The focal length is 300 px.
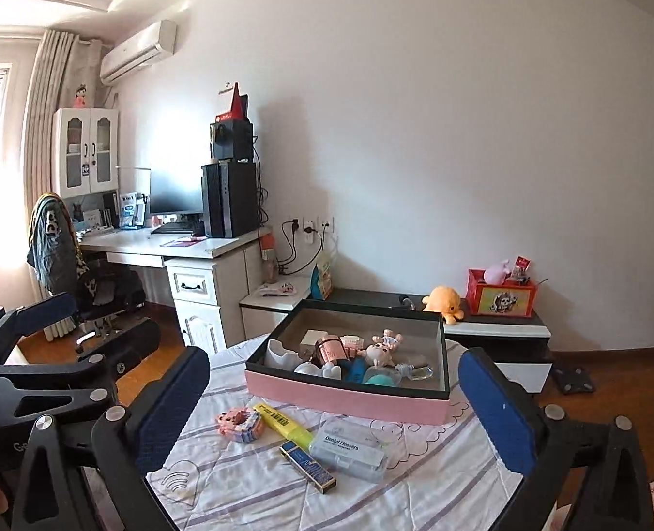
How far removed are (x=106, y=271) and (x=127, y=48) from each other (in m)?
1.740

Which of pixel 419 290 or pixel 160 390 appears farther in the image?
pixel 419 290

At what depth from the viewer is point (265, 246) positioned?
1574 millimetres

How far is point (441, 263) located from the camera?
4.849 feet

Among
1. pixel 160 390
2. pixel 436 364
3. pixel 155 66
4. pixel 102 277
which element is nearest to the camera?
pixel 160 390

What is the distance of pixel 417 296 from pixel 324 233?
596 millimetres

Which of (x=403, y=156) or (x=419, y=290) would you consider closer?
(x=403, y=156)

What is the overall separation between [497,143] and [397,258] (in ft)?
2.678

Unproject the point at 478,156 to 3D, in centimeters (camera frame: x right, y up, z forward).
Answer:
(75.6, 54.6, 129.0)

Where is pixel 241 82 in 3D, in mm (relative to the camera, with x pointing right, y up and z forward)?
(-522, 1103, 1509)

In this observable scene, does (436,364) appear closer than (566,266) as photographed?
Yes

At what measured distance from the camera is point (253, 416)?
0.337 m

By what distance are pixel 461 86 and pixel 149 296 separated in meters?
2.708

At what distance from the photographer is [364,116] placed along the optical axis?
4.566 feet

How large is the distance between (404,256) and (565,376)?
1.232m

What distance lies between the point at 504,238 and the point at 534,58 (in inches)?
42.04

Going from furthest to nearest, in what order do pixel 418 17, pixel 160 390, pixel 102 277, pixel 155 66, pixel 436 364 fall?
pixel 155 66 > pixel 102 277 > pixel 418 17 > pixel 436 364 > pixel 160 390

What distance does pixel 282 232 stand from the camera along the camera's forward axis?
1653 millimetres

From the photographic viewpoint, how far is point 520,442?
0.060m

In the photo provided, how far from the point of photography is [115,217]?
2024 millimetres

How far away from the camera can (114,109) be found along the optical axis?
1.830 meters

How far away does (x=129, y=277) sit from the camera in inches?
65.92

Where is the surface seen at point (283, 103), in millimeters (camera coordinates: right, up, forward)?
(-243, 902, 1481)
